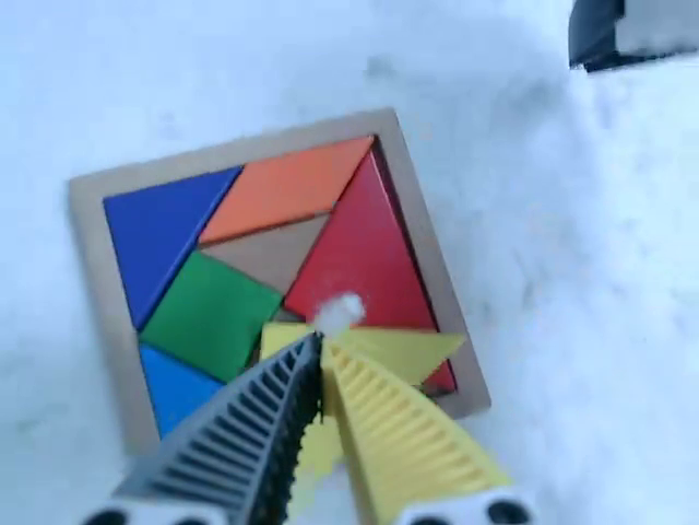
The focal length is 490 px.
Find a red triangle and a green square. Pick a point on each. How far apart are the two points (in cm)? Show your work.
Red triangle: at (360, 252), depth: about 17.8 cm
Green square: at (213, 312), depth: about 16.8 cm
Gap in the image plane: about 5.4 cm
Depth gap = 17.8 - 16.8 = 1.0 cm
Total distance = sqrt(gap in the image plane^2 + depth gap^2) = sqrt(5.4^2 + 1.0^2) = 5.5 cm
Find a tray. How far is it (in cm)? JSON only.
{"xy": [431, 234], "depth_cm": 18.3}
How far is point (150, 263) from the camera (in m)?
0.168
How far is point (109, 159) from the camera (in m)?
0.182
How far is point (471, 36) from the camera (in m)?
0.210
